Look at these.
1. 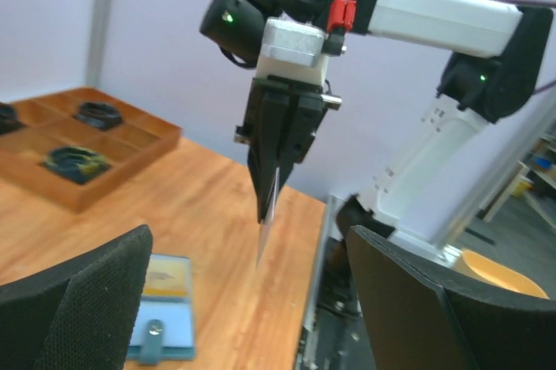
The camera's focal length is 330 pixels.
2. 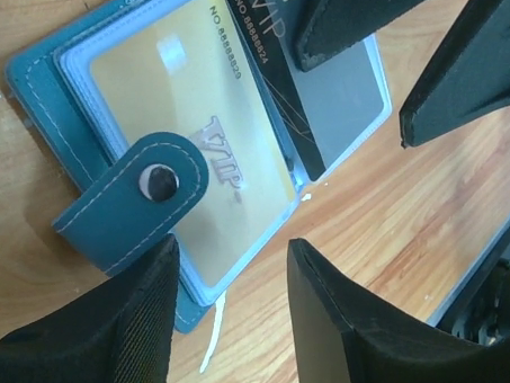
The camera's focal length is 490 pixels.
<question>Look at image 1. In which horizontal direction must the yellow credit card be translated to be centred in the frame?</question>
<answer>right</answer>
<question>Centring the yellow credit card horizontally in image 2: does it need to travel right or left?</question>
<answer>right</answer>
